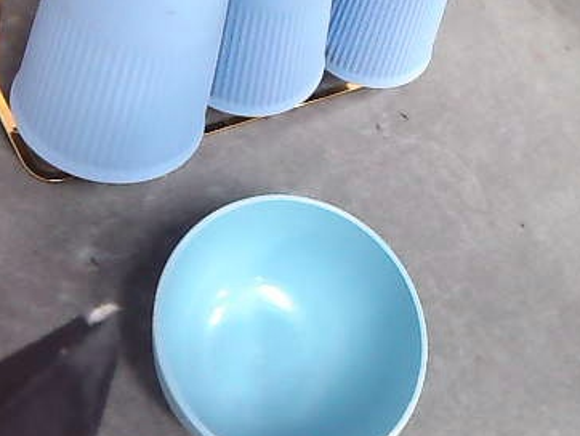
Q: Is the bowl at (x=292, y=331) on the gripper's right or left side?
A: Left.
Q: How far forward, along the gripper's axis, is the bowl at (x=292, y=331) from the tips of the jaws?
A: 19.5 centimeters.
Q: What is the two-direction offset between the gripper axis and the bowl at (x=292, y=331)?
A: 4.5 centimeters to the left; 13.6 centimeters down.
